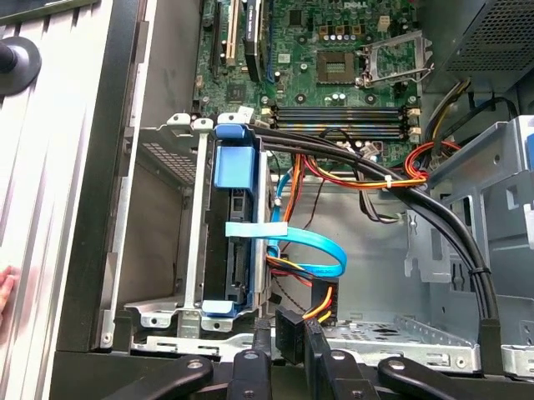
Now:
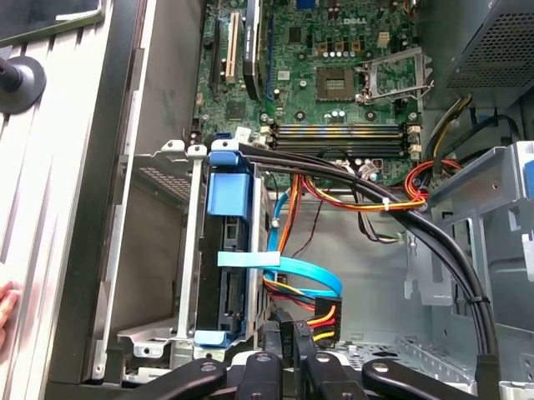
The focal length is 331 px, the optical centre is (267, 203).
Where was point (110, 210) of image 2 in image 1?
[116, 182]
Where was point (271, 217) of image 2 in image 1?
[273, 196]
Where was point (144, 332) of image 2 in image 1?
[150, 304]
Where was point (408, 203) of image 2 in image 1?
[410, 181]
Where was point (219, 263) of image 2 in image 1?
[227, 233]
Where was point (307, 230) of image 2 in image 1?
[307, 212]
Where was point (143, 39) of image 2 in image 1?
[148, 13]
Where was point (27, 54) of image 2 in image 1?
[21, 35]
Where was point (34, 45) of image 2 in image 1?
[28, 25]
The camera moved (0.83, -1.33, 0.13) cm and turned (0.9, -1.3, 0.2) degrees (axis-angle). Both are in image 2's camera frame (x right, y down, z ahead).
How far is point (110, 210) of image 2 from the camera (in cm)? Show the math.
In image 1: (116, 182)
Lens distortion: small
With the camera's turn undone = (116, 182) rotated by (-0.9, 1.3, -0.2) degrees = (125, 188)
Disparity in y = 188 - 210 = -22 px
Pixels from centre = 188 - 203 = -15 px
Depth = (focal length × move down - pixels from centre × move ahead) / disparity = (331 × (-1.33) - (-15) × 0.13) / (-22) = (-440.23 - (-1.95)) / (-22) = -438.28 / (-22) = 19.9 cm
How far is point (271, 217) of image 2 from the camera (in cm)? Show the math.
In image 1: (273, 196)
Lens distortion: small
With the camera's turn undone = (273, 196) rotated by (-0.9, 1.3, -0.2) degrees = (280, 201)
Disparity in y = 201 - 217 = -16 px
Pixels from centre = 201 - 203 = -2 px
Depth = (focal length × move down - pixels from centre × move ahead) / disparity = (331 × (-1.33) - (-2) × 0.13) / (-16) = (-440.23 - (-0.26)) / (-16) = -439.97 / (-16) = 27.5 cm
